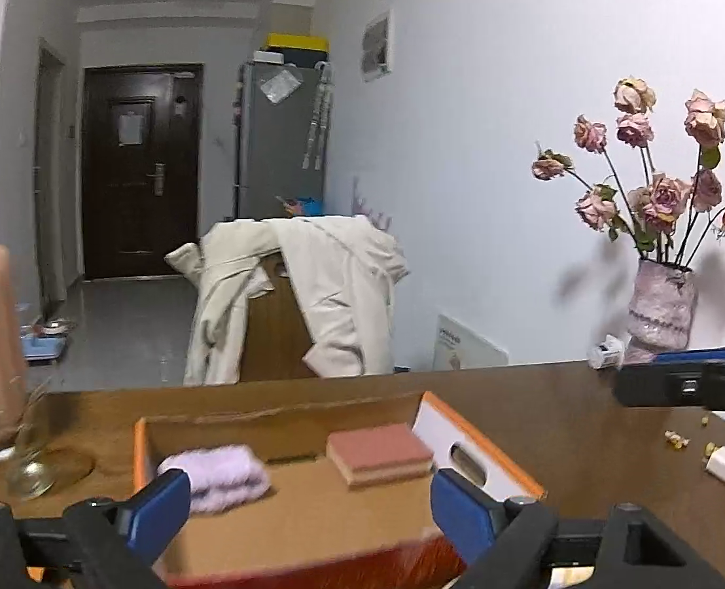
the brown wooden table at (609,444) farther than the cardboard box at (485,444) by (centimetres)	15.1
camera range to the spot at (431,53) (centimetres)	177.6
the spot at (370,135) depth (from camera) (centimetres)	244.5
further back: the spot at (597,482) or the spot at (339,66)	spot at (339,66)
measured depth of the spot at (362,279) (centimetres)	125.8
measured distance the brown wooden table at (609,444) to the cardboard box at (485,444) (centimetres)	28.4
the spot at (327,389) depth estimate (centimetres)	72.2
